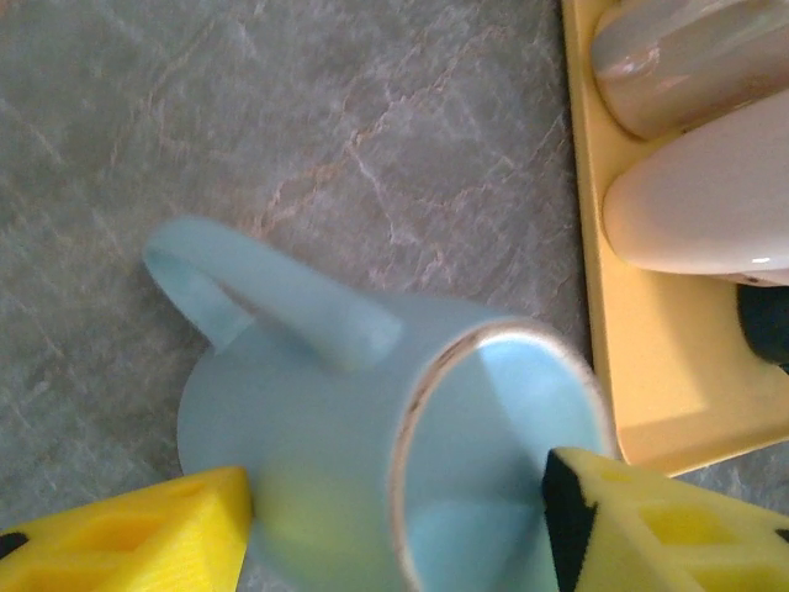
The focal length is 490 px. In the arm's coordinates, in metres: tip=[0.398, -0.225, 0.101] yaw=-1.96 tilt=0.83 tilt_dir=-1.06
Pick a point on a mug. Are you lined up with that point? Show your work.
Mug: pixel (308, 456)
Spot straight below the gripper: (394, 476)
Offset right in the image: about -0.018 m
Offset up in the image: about 0.005 m
Image right, in the arm's axes = (cos(yaw), sin(yaw)) = (cos(-1.96), sin(-1.96)) = (-0.379, -0.925)
Image up, in the arm's axes = (-sin(yaw), cos(yaw)) = (0.925, -0.379)
Move = offset right * image right + offset up * image up = -0.018 * (-0.379, -0.925) + 0.005 * (0.925, -0.379) = (0.011, 0.015) m
New position = tip + move = (0.398, -0.225) + (0.011, 0.015) = (0.409, -0.210) m
Distance to move = sqrt(0.011^2 + 0.015^2) = 0.019 m
Lined up (within 0.02 m)? 0.019 < 0.02, so yes
